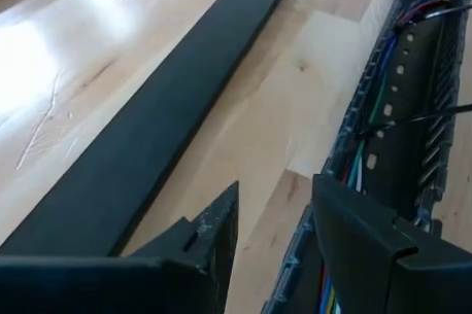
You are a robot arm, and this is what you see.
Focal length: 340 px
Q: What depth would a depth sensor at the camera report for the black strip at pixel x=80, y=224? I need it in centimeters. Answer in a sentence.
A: Looking through the camera, the black strip at pixel x=80, y=224 is about 17.3 cm away.
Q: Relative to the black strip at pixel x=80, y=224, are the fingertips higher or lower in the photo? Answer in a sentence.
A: The fingertips are higher in the photo.
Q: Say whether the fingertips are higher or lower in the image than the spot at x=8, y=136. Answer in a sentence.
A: In the image, the fingertips appear lower than the spot at x=8, y=136.
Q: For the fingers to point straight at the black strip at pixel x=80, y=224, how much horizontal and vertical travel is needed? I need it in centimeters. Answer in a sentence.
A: To point right at the black strip at pixel x=80, y=224, I need to shift 9.7 cm left and 5.0 cm down.
